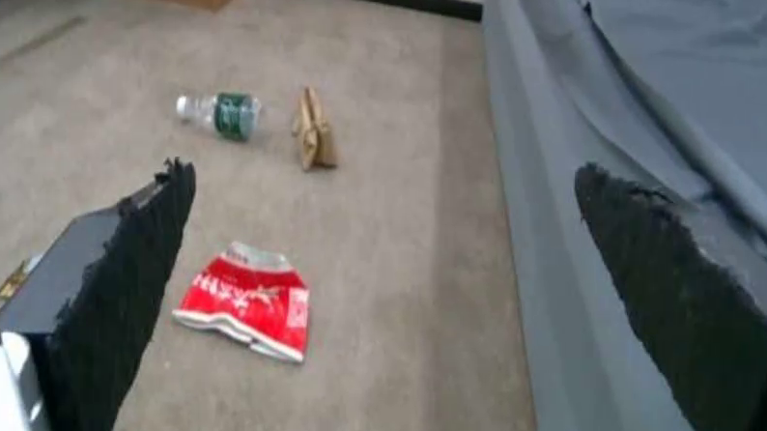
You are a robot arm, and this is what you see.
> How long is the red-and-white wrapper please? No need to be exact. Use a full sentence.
The longest side of the red-and-white wrapper is approximately 15 cm.
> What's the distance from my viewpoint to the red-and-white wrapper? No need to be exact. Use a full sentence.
The estimated depth of the red-and-white wrapper from the camera is 60 cm.
